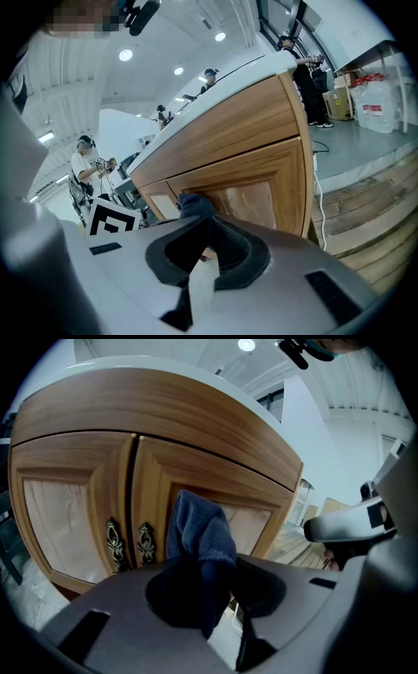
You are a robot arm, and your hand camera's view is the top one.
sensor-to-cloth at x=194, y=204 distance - 7.5 in.
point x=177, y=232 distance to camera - 2.7 in.
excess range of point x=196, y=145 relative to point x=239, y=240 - 3.8 in.
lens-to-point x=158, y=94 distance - 173.4 in.
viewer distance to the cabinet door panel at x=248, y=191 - 6.3 in.
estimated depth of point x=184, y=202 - 7.6 in.
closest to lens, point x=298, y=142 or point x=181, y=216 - Point x=298, y=142.
